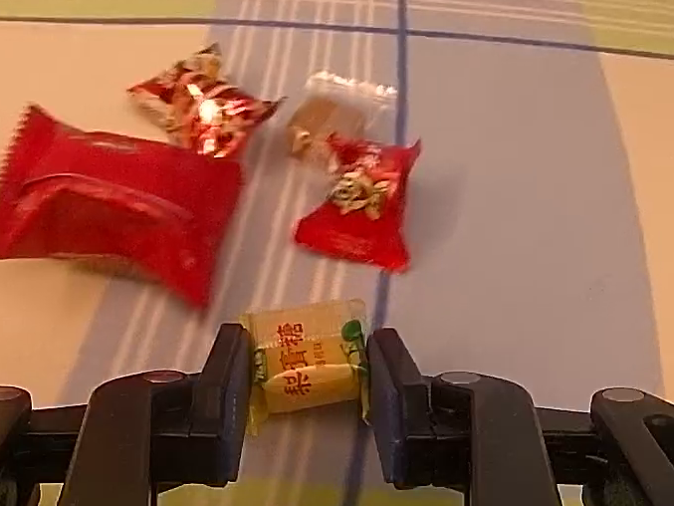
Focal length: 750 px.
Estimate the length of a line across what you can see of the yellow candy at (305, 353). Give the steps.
Real span ≈ 2.1 cm
Edges: (302, 306), (309, 408)
Span in pixels = √((309 - 302)² + (408 - 306)²) = 102 px
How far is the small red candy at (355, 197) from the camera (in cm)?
21.0
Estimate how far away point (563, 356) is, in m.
0.176
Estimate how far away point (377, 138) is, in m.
0.234
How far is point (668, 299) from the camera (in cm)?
18.7
